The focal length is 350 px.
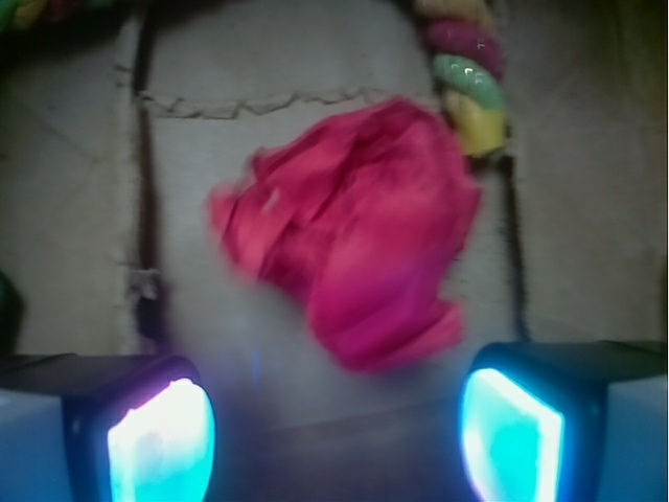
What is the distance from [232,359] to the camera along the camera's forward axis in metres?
0.093

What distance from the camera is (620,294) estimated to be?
0.318 feet

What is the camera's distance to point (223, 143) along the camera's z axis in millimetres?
96

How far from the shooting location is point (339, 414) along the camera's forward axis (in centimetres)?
9.3

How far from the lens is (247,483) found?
9.0 cm

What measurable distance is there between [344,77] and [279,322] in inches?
2.85

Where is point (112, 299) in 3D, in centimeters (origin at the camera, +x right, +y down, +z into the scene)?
(-5.4, 1.2, 8.9)

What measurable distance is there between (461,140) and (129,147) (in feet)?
0.296

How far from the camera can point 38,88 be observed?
91 mm

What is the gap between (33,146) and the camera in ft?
0.300

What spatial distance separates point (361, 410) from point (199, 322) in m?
0.050

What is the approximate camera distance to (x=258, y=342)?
9.4cm

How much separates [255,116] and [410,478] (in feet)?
0.359

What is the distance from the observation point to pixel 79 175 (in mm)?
91

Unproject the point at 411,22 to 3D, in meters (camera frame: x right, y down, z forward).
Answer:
(0.028, -0.070, 0.100)

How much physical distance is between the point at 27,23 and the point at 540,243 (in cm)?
15.1

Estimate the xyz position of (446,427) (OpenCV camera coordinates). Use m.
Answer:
(0.036, 0.047, 0.093)
